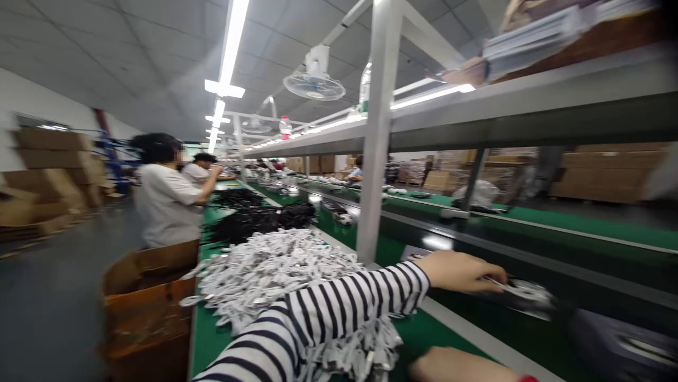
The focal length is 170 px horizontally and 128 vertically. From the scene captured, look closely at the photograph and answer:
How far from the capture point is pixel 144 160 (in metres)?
1.03

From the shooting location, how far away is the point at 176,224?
3.277 ft

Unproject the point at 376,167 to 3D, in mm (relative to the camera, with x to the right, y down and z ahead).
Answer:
(84, -68, 368)

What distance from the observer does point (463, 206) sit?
0.96m

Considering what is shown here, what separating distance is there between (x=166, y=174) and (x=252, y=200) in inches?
18.98

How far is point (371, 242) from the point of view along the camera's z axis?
440 millimetres

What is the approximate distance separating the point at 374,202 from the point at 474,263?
21.6 cm

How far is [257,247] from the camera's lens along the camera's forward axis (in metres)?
0.47

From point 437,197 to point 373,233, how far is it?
3.263 feet

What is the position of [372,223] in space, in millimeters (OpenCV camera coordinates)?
(85, 107, 416)

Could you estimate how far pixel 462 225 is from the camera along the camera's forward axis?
1.05 meters

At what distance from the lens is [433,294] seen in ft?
1.15

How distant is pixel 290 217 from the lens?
702mm

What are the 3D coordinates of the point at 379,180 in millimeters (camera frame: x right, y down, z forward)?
(93, -32, 378)

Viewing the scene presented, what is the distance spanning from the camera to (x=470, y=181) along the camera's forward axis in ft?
2.97
